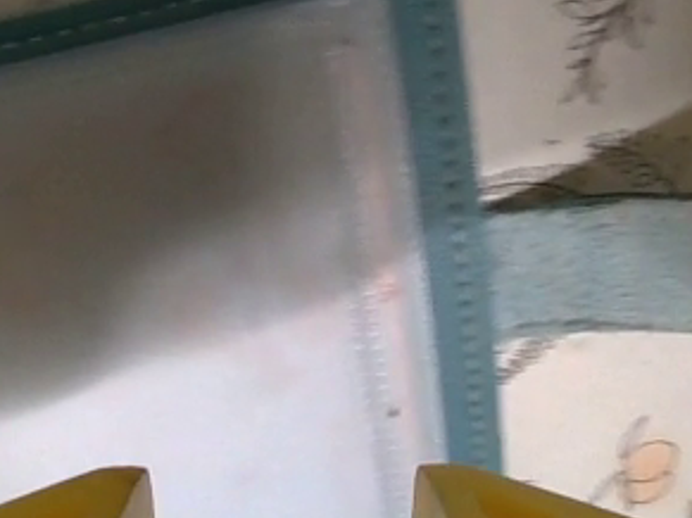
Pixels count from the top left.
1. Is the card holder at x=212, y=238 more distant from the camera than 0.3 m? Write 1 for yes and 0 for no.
0
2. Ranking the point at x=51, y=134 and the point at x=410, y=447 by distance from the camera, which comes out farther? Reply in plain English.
It's the point at x=410, y=447.
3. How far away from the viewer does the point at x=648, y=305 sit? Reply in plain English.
Somewhere near 0.139 m.
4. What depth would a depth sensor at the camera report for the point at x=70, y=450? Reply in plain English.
The point at x=70, y=450 sits about 0.127 m away.
